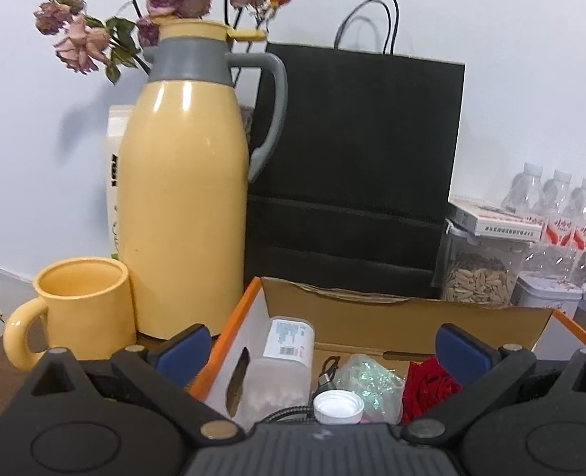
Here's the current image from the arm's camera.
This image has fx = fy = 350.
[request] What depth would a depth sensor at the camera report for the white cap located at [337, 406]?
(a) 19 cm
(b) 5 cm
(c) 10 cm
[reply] (a) 19 cm
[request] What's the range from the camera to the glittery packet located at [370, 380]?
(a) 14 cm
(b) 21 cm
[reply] (b) 21 cm
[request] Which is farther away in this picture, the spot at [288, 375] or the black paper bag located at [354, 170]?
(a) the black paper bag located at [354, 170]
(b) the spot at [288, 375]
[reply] (a) the black paper bag located at [354, 170]
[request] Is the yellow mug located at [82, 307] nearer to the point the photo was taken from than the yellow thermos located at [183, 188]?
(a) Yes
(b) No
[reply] (a) Yes
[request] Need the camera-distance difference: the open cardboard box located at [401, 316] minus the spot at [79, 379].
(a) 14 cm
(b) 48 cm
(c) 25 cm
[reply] (c) 25 cm
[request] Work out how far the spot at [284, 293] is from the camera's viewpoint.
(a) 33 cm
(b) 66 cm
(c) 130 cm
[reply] (a) 33 cm
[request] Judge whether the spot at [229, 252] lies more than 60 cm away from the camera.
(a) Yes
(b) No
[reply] (b) No
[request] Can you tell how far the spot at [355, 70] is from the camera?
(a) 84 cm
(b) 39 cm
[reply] (b) 39 cm
